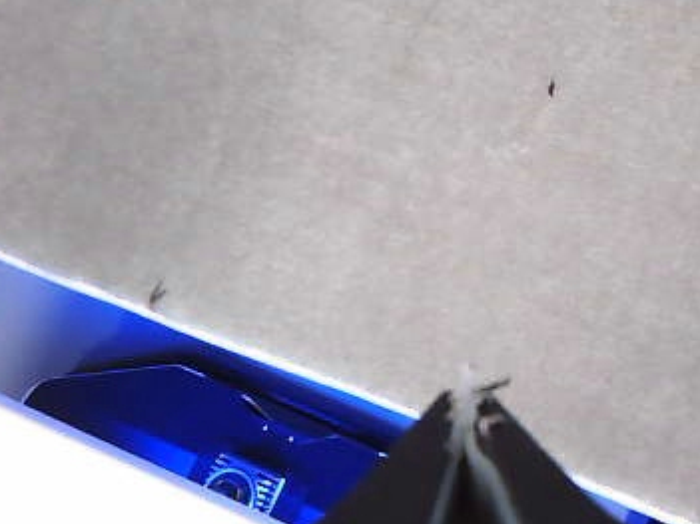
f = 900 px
1. distance camera point (611, 220)
Give it in meters. Round it. Digits only.
0.31
2. What's the as-the-crow-flies distance from point (611, 220) to point (202, 94) in meters? Round it. Digits only.
0.16
3. What is the depth value of point (407, 66) in meters? Round it. Digits only.
0.33
4. depth from camera for point (10, 513)
Give it in meters. Round it. Digits only.
0.34
5. How far does the camera sit from point (629, 238) in meters? Round it. Digits only.
0.31
6. the depth at point (613, 399) in meters? Round it. Digits only.
0.30
7. Report the depth value at point (202, 94). Give it in meters. Round it. Digits only.
0.35
8. How far is point (639, 202) from where the picture was taken in meters? Round it. Digits only.
0.31
